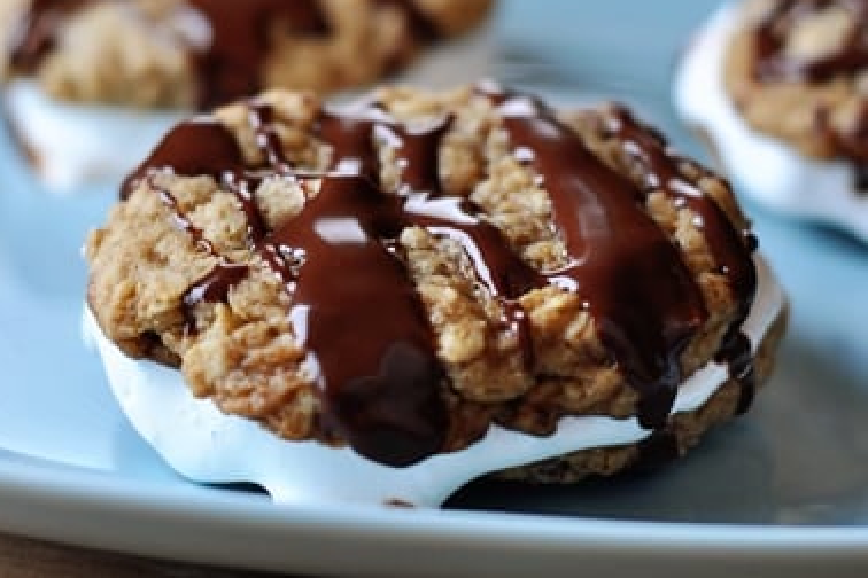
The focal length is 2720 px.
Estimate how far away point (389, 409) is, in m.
0.275
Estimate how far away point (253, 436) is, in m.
0.280
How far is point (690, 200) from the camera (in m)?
0.305
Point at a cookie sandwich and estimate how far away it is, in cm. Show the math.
Position in the image: (423, 292)
Opposite edges: (93, 292), (781, 292)
Size in pixels = 781 − 93 = 688 px
Real size ≈ 7.3 cm
Depth = focal length × real size / size in pixels = 2720 × 7.3 / 688 = 28.9 cm
